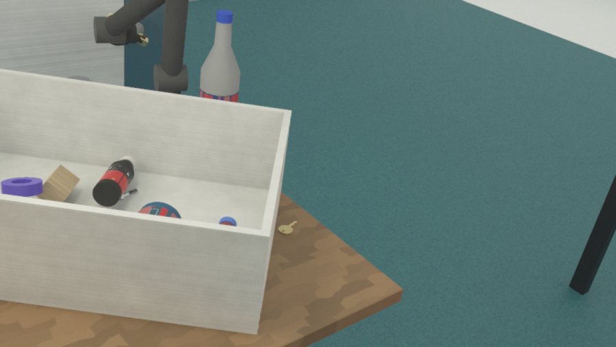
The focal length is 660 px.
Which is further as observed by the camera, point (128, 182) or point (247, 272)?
point (128, 182)

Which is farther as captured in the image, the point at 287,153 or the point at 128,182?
the point at 287,153

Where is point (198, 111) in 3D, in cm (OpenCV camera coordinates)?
(-19.9, -11.3, 119.1)

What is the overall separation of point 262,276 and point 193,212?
1.078 ft

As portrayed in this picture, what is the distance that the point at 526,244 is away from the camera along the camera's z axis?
8.418ft

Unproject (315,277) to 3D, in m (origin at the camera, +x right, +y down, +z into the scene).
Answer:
(0.012, 0.168, 1.060)

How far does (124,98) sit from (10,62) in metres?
0.539

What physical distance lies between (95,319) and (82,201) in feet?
0.975

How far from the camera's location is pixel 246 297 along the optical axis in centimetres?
89.8

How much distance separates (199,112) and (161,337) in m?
0.442

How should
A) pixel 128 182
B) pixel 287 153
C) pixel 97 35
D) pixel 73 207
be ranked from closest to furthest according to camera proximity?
pixel 73 207
pixel 128 182
pixel 97 35
pixel 287 153

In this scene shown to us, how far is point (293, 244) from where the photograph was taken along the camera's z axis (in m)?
1.132

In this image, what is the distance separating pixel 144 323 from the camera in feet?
3.019

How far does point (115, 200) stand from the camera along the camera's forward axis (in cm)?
111.1

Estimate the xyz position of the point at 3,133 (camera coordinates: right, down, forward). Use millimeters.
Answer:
(-572, -74, 1234)

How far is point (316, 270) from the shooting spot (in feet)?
3.529

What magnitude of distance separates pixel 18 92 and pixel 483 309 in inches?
63.23

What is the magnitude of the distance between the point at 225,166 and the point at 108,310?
0.402 meters

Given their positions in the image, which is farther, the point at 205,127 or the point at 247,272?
the point at 205,127

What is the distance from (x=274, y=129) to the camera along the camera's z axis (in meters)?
1.201

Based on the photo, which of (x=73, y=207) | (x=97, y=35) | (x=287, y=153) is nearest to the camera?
(x=73, y=207)

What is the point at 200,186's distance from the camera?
49.02 inches

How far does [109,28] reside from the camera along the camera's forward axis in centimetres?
136.3
